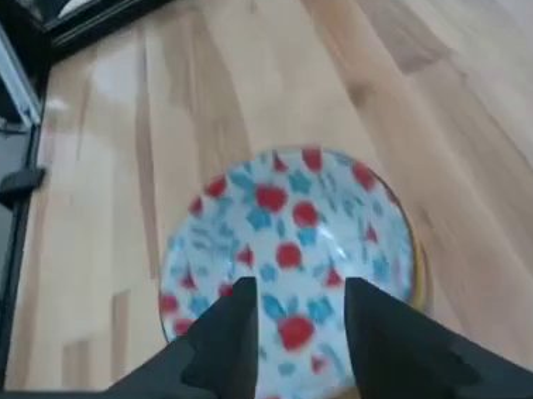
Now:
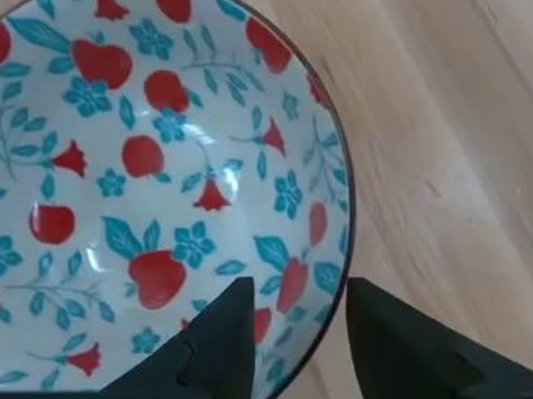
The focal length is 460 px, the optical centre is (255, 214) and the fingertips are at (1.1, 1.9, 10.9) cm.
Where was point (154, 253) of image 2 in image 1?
[293, 318]
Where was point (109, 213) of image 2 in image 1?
[265, 291]
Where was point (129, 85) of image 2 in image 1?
[283, 210]
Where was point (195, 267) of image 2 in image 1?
[320, 325]
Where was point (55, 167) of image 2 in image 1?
[236, 259]
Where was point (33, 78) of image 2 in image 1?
[233, 205]
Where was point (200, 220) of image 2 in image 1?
[325, 295]
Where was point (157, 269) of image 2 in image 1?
[295, 328]
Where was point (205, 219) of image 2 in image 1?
[327, 294]
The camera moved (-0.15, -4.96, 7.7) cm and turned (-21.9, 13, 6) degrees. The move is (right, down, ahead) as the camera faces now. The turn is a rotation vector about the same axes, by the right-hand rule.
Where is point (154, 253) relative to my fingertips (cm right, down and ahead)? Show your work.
Same point in image 1: (293, 318)
Lens distortion: small
Corrected for the turn = (293, 318) rotated by (21.9, -13, -6) degrees = (188, 141)
Parallax in y = 141 - 253 = -112 px
Pixels from centre = 141 - 214 = -73 px
Depth = (focal length × move down - pixels from centre × move ahead) / parallax = (460 × (-4.96) - (-73) × 7.7) / (-112) = (-2281.6 - (-562.1)) / (-112) = -1719.5 / (-112) = 15.4 cm
Right of the camera = (x - centre x) × depth / focal length = (154 - 255) × 15.4 / 460 = -3.4 cm
Down from the camera = (y - centre y) × depth / focal length = (253 - 214) × 15.4 / 460 = 1.3 cm
From the fingertips = (right, down, depth) - fingertips = (-3.4, 1.3, 15.4) - (1.1, 1.9, 10.9) = (-4.5, -0.6, 4.5) cm
Between the fingers? no
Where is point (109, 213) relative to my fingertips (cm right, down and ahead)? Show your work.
Same point in image 1: (265, 291)
Lens distortion: small
Corrected for the turn = (265, 291) rotated by (21.9, -13, -6) degrees = (157, 116)
Parallax in y = 116 - 213 = -97 px
Pixels from centre = 116 - 214 = -98 px
Depth = (focal length × move down - pixels from centre × move ahead) / parallax = (460 × (-4.96) - (-98) × 7.7) / (-97) = (-2281.6 - (-754.6)) / (-97) = -1527 / (-97) = 15.7 cm
Right of the camera = (x - centre x) × depth / focal length = (109 - 255) × 15.7 / 460 = -5.0 cm
Down from the camera = (y - centre y) × depth / focal length = (213 - 214) × 15.7 / 460 = 0.0 cm
From the fingertips = (right, down, depth) - fingertips = (-5.0, 0.0, 15.7) - (1.1, 1.9, 10.9) = (-6.1, -1.9, 4.8) cm
Between the fingers? no
